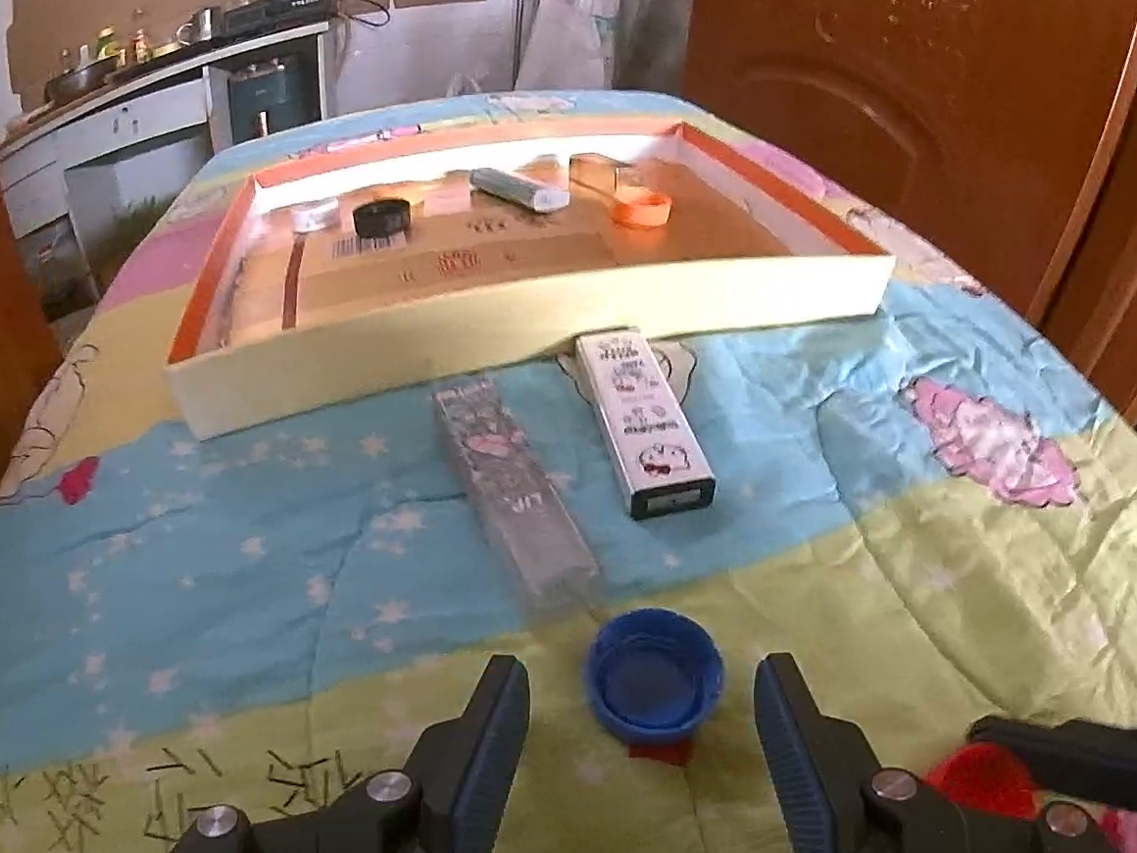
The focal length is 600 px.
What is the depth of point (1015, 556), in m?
0.176
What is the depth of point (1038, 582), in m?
0.170
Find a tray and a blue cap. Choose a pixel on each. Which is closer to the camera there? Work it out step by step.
Tray: at (535, 320), depth ≈ 19.9 cm
Blue cap: at (655, 684), depth ≈ 13.4 cm
Comparison: 13.4 < 19.9
Closer: blue cap
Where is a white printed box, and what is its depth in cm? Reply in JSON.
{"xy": [645, 425], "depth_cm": 18.1}
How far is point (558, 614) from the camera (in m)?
0.147
